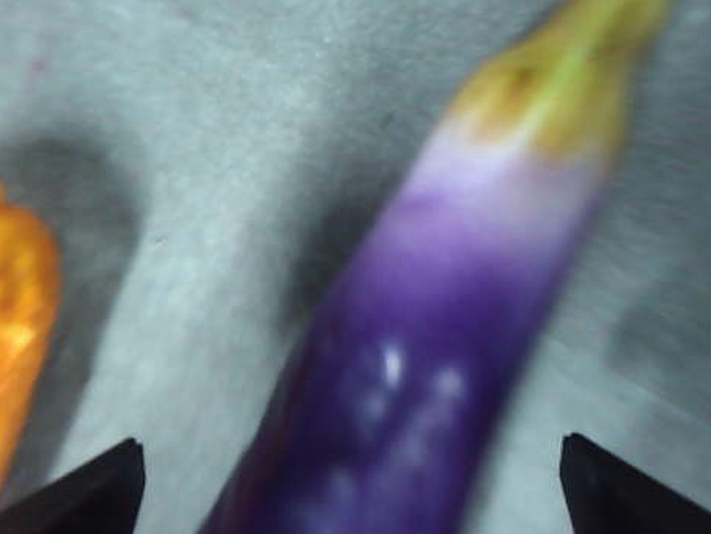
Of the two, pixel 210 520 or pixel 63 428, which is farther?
pixel 63 428

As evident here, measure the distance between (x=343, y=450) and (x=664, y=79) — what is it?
0.094m

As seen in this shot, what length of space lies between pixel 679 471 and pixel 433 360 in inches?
2.62

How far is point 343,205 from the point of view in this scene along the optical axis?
0.150 m

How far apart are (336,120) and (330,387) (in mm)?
58

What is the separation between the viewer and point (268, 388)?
15.8 cm

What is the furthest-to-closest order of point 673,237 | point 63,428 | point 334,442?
point 63,428
point 673,237
point 334,442

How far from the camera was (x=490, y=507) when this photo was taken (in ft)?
0.507

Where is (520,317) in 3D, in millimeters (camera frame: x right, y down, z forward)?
(35, 11, 145)

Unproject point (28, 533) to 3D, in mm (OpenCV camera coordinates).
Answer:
(-41, 34, 87)

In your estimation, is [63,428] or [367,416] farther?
[63,428]

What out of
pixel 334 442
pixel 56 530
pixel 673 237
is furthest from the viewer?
pixel 673 237

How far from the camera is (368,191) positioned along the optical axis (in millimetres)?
149

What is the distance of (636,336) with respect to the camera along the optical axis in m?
0.145

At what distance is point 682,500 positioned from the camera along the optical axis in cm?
9.4

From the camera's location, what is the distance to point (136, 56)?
0.499 ft

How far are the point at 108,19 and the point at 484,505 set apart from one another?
0.135 metres

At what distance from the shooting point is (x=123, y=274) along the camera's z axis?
160mm

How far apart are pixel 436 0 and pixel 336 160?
0.037 m

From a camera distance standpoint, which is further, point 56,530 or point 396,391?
point 396,391

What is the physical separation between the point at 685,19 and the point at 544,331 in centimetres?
6.7

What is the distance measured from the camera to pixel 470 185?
12.2 cm

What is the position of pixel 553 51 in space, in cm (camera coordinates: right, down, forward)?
(3.5, -3.8, 12.4)
